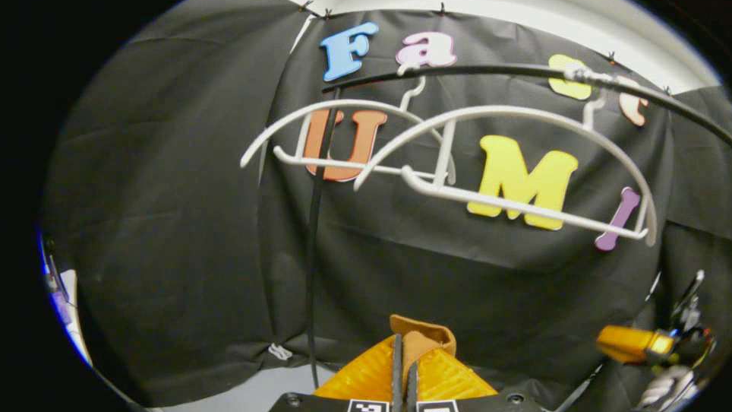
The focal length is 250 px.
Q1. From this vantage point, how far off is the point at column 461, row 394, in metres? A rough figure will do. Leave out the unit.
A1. 0.06

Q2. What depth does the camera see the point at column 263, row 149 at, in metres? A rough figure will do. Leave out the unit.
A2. 0.83

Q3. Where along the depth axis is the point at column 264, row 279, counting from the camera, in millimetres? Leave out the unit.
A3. 921

